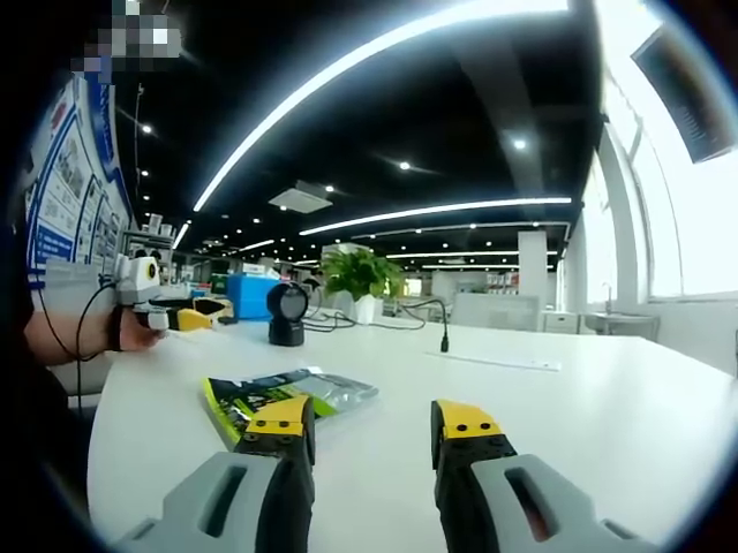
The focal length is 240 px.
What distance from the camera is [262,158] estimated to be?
3.050m

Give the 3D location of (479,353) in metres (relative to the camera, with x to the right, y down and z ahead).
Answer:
(0.218, 0.155, 0.512)

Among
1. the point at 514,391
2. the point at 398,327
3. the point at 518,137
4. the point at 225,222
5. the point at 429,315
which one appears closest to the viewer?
the point at 514,391

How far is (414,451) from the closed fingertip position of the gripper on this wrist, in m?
0.085

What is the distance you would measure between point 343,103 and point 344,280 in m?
2.313

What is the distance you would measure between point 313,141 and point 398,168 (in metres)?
1.305

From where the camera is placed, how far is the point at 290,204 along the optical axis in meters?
4.328

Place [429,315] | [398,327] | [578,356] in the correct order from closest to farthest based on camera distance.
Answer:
[578,356] < [398,327] < [429,315]

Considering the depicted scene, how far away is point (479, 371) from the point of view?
0.376 metres

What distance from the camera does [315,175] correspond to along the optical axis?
3.604 meters

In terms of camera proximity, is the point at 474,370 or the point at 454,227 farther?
the point at 454,227

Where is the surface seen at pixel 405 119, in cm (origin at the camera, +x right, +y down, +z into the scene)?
(25.7, -191.2, 234.3)

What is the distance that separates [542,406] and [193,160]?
4630 millimetres

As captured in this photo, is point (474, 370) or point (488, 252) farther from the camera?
point (488, 252)

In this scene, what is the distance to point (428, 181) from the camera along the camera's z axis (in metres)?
3.563

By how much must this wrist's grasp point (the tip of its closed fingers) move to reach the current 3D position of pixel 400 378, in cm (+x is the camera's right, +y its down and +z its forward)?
(1.5, 8.4, 21.8)

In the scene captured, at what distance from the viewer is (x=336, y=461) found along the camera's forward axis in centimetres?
14.2

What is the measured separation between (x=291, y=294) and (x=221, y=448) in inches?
15.42

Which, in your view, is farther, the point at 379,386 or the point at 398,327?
the point at 398,327

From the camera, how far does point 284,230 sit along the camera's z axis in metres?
5.204

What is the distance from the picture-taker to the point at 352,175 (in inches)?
141.39

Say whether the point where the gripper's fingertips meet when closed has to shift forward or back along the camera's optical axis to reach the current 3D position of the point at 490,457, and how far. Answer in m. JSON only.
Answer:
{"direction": "back", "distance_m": 0.071}

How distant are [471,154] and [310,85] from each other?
220.2 cm

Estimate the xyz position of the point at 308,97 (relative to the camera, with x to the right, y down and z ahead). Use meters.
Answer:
(-0.678, -1.710, 1.663)

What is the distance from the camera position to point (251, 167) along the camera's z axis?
128.20 inches

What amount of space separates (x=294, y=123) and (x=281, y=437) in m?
3.291

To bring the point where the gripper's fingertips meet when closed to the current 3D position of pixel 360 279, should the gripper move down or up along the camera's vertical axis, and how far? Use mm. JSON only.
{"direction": "up", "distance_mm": 77}
